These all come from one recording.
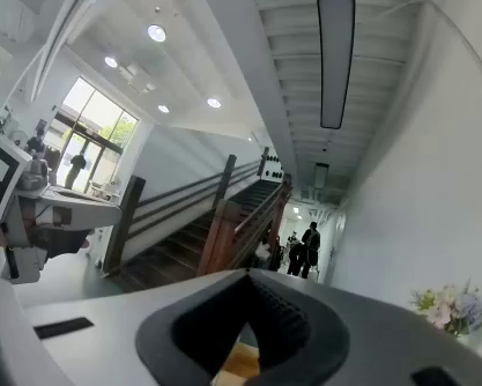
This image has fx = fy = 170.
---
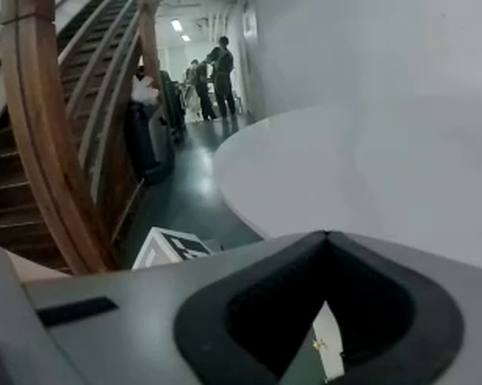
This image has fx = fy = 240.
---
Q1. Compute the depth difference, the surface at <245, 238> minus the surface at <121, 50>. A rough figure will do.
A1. -27 centimeters

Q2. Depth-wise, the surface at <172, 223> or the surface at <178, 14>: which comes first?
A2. the surface at <172, 223>

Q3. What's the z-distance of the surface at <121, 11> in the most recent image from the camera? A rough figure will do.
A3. 157 centimeters

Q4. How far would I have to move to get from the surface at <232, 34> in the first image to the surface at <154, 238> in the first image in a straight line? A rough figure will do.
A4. 269 centimeters

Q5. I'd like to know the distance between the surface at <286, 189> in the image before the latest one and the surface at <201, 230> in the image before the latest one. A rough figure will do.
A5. 187 centimeters

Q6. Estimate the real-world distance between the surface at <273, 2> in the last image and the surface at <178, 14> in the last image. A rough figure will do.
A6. 271 centimeters

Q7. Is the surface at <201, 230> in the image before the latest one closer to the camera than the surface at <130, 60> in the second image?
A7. no

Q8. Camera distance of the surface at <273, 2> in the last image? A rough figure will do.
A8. 167 centimeters

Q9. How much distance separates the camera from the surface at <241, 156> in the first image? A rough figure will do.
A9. 469 centimeters

